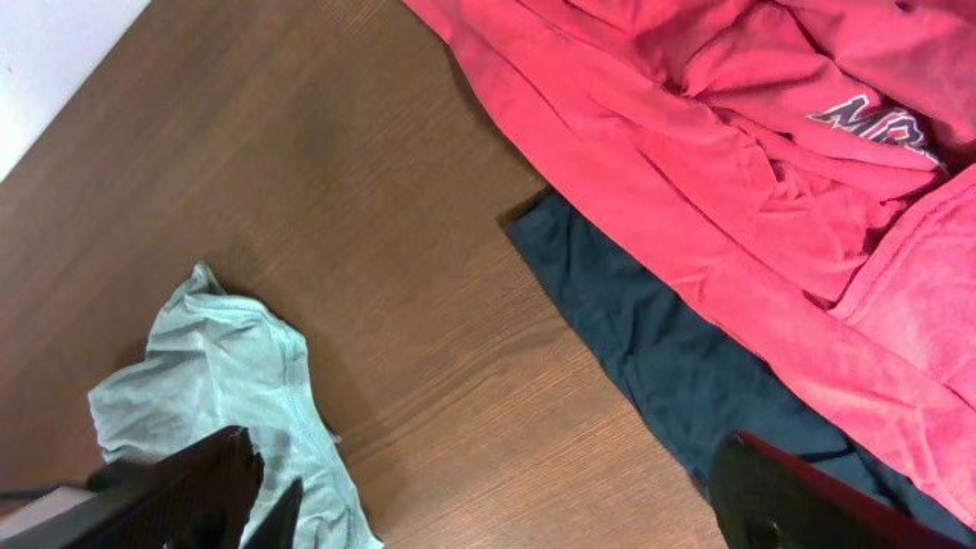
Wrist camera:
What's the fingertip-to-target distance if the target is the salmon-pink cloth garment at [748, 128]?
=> My estimate: 26.2 cm.
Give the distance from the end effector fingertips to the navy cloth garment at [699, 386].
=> The navy cloth garment at [699, 386] is 27.0 cm away.
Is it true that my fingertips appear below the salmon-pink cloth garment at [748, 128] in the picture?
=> Yes.
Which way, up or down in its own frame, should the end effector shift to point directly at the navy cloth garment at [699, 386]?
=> In the tool frame, the vertical direction toward the navy cloth garment at [699, 386] is down.
